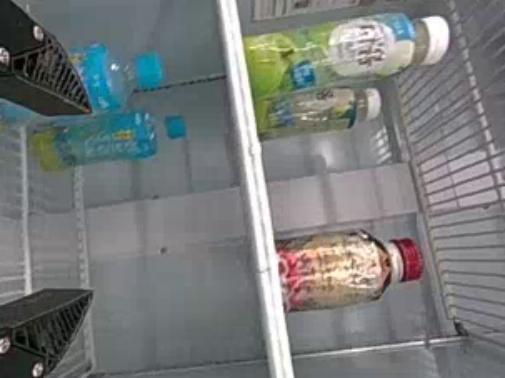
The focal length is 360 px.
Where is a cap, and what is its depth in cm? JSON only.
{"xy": [147, 62], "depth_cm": 34.8}
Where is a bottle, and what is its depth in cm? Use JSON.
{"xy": [339, 267], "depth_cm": 30.2}
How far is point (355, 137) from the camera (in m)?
0.63
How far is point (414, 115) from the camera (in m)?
0.60
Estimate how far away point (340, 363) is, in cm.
49.1
